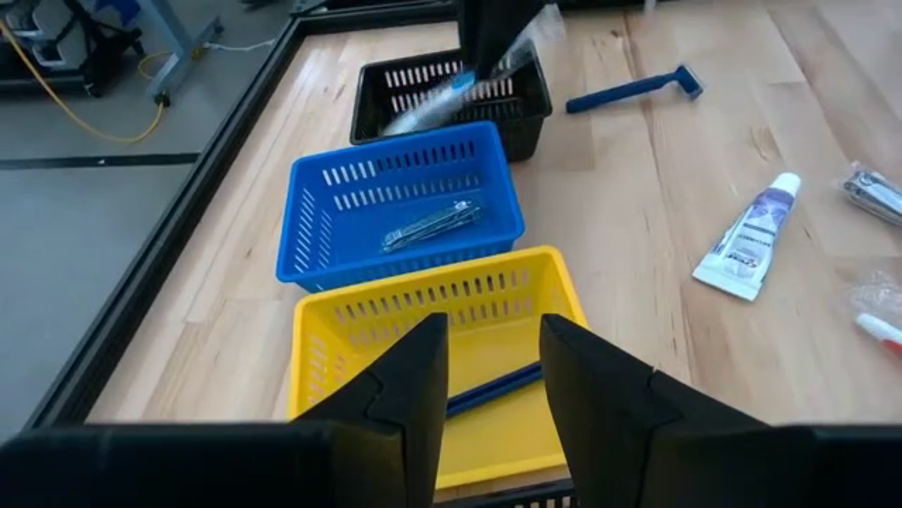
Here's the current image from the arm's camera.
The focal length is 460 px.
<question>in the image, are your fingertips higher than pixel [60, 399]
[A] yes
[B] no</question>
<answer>[A]</answer>
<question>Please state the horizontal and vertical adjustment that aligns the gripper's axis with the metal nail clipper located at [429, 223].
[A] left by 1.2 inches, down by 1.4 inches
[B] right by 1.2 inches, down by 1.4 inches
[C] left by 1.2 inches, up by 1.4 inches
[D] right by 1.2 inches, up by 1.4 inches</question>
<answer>[A]</answer>
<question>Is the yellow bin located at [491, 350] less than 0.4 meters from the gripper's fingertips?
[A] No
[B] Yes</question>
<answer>[B]</answer>
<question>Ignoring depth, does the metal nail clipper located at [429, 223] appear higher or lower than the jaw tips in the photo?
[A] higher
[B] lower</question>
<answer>[A]</answer>
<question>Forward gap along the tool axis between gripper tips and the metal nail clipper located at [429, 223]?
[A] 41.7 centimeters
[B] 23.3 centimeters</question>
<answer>[B]</answer>
